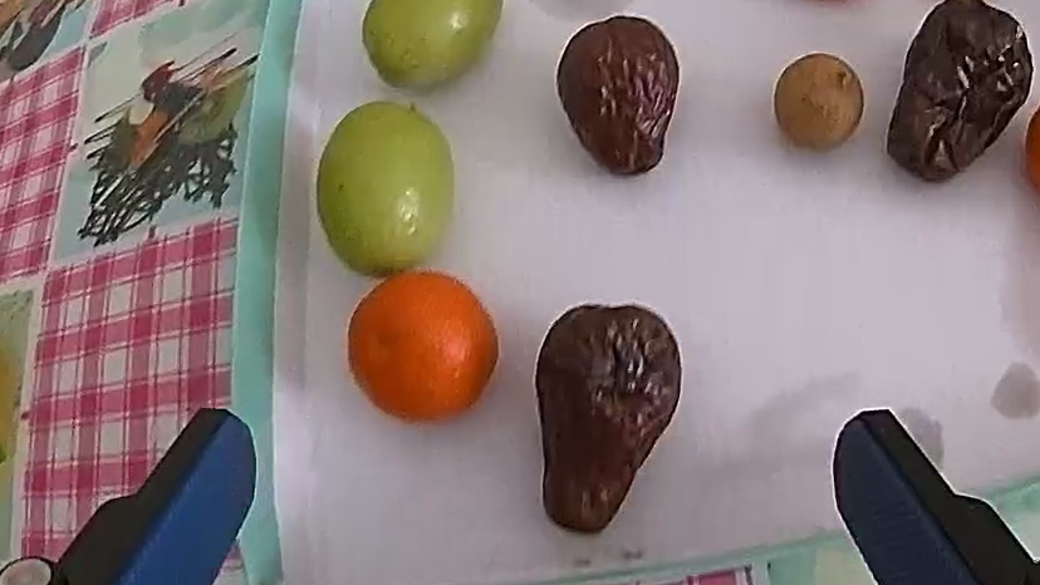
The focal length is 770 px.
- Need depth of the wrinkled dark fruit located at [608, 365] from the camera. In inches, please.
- 6.5 inches
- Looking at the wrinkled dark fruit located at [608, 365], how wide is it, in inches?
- 1.2 inches
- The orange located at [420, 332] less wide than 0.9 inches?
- No
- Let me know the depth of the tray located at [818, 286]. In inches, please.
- 7.5 inches
